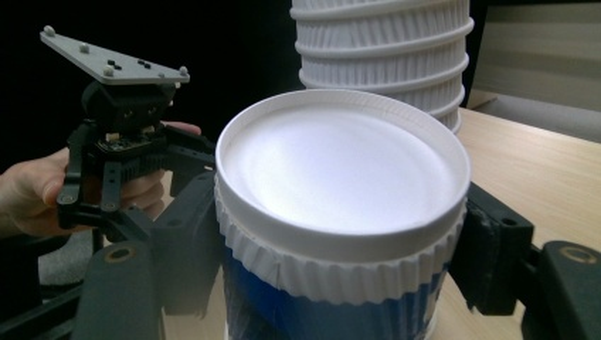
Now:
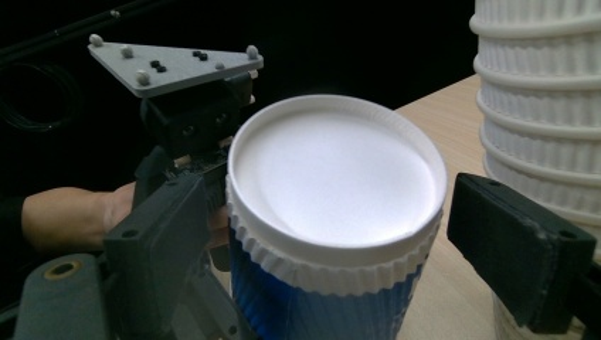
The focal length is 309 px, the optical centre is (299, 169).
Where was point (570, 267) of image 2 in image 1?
on the gripper
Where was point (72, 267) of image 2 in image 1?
on the gripper
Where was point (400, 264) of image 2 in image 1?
moved
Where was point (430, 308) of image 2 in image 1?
hidden
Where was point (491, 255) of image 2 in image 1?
on the gripper
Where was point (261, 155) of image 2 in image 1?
moved
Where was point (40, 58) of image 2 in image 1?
out of view
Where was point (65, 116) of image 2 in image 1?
out of view
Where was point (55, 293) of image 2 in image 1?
on the gripper
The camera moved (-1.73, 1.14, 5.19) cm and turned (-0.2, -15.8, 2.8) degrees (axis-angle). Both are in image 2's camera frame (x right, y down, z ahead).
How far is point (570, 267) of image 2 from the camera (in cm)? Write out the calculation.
Same point in image 1: it moves with the camera, so can't triangulate
Depth by eye ≈ 6.2 cm
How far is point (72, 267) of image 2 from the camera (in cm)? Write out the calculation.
Same point in image 1: it moves with the camera, so can't triangulate
Depth by eye ≈ 6.1 cm
